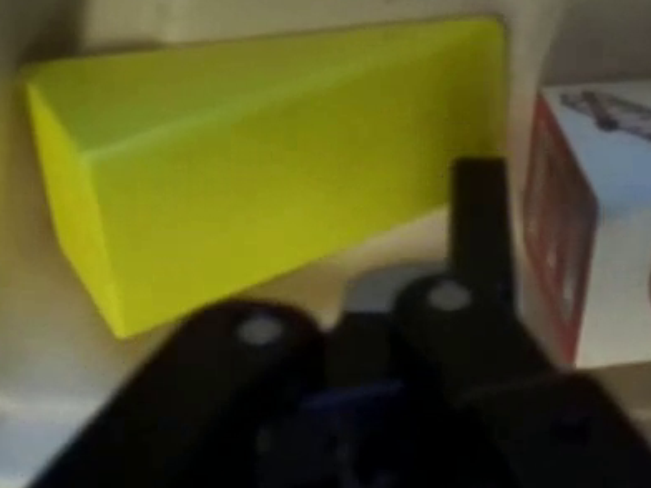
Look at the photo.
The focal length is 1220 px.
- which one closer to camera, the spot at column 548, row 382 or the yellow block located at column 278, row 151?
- The spot at column 548, row 382.
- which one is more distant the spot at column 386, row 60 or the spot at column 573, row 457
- The spot at column 386, row 60.
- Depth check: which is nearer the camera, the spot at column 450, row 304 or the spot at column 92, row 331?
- The spot at column 450, row 304.
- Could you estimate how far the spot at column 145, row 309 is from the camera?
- Around 6.3 inches.
